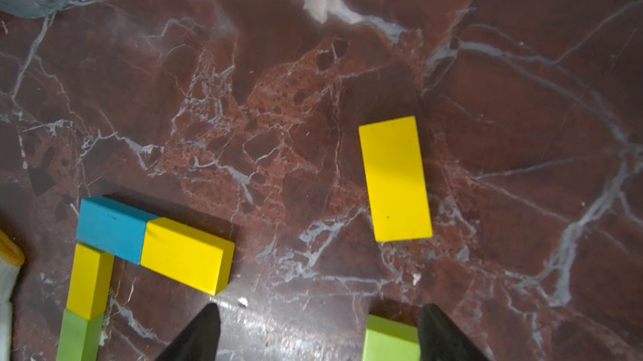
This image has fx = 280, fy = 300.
Input: Is the arm lined up on the loose yellow brick at (x=396, y=179), give or take 2cm?
Output: No
Input: How much do I need to move up or down, in my own frame, to center the gripper on the lime-green brick at (x=388, y=357)?
Output: 7.1cm down
Input: Need the left-right offset of the lime-green brick at (x=388, y=357) wrt the fingertips.
Output: 3.8cm to the right
Input: Tell me how far into the scene the lime-green brick at (x=388, y=357) sits, measured from the camera.
Output: Around 15.1cm
Input: remaining fingertip advance to the loose yellow brick at (x=396, y=179)?
Output: Around 6.6cm
